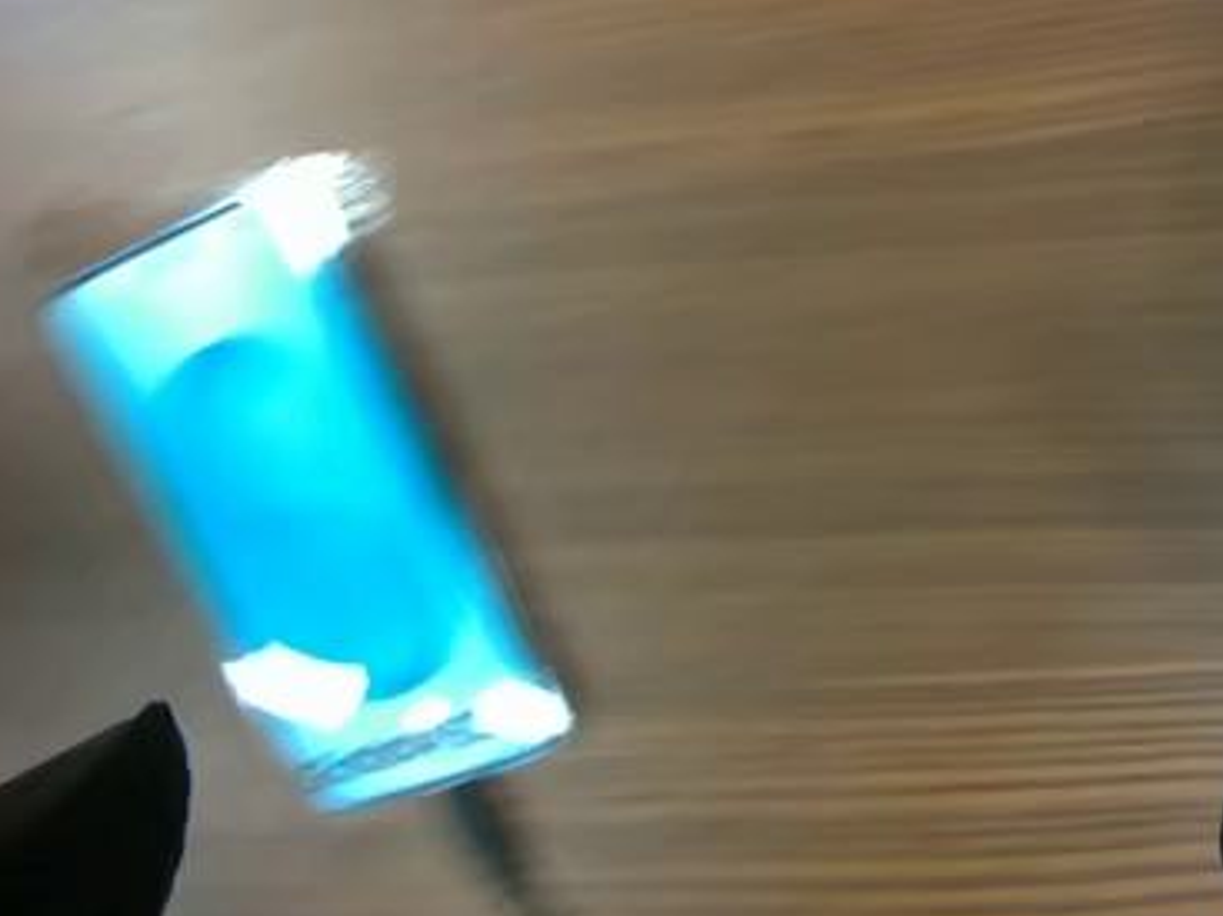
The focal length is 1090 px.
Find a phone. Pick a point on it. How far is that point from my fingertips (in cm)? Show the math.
Where the fingertips would meet: at (704, 777), depth ≈ 9.5 cm
Phone: at (224, 338), depth ≈ 24.1 cm
Forward = object depth - fingertip depth = 24.1 - 9.5 = 14.6 cm
Right of the fingertips ≈ -10.7 cm
Down from the fingertips ≈ -4.4 cm
Distance = √(forward² + right² + down²) = √(14.6² + (-10.7)² + (-4.4)²) = 18.6 cm
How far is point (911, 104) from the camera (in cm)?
22.1
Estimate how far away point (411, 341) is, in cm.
24.6
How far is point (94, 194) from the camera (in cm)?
24.6
